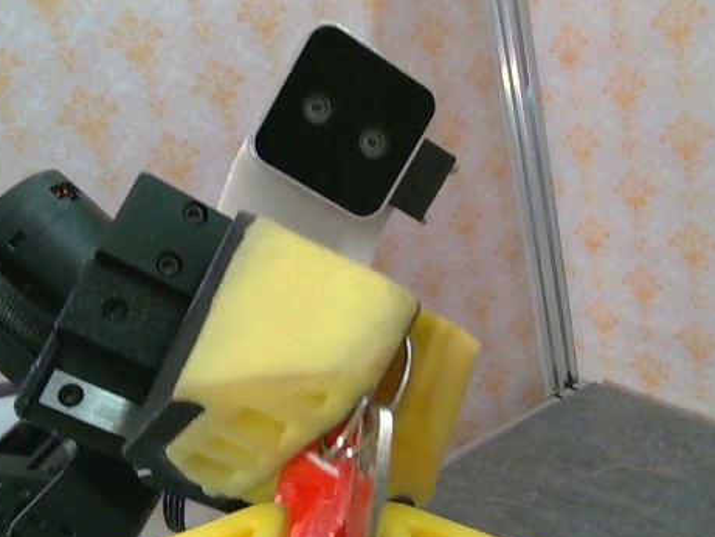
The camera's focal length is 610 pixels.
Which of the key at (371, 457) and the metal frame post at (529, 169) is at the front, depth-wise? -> The key.
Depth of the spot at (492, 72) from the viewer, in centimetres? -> 83.6 cm.
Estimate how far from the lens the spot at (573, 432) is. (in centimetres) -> 79.1 cm.
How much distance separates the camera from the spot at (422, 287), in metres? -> 0.831 m.
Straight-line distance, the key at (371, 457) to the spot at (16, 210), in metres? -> 0.182 m.
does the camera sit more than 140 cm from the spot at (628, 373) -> No.
